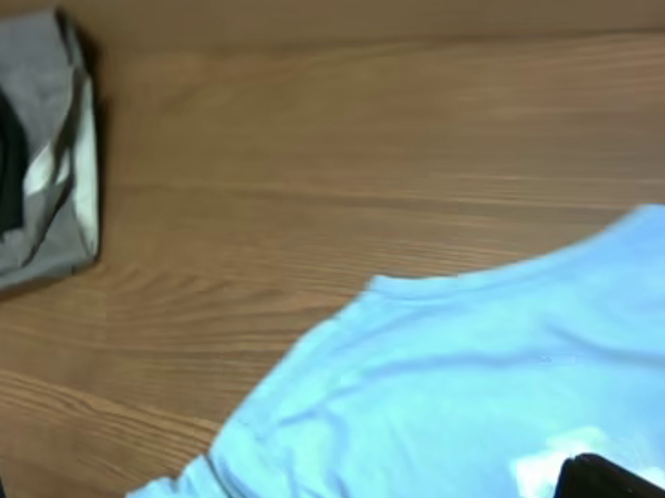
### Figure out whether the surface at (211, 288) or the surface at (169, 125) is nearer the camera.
surface at (211, 288)

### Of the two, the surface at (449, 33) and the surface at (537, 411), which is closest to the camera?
surface at (537, 411)

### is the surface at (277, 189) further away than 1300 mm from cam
No

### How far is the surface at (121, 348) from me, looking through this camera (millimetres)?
521

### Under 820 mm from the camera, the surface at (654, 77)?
Yes

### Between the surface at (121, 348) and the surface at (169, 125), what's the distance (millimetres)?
236

